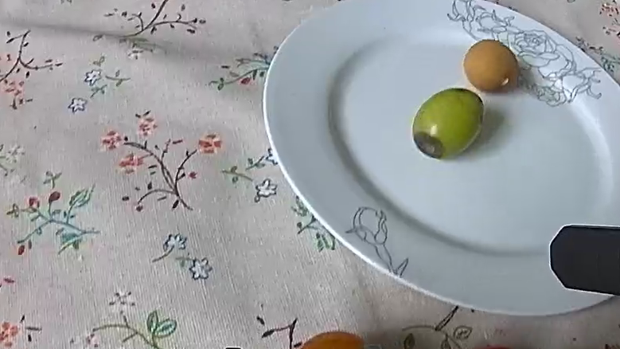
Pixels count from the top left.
Carrying the flowered cloth at (32, 188) to the green fruit at (447, 123) means a horizontal move to the right in the frame.
The way the flowered cloth at (32, 188) must go, vertically in the frame, to land at the green fruit at (447, 123) is up.
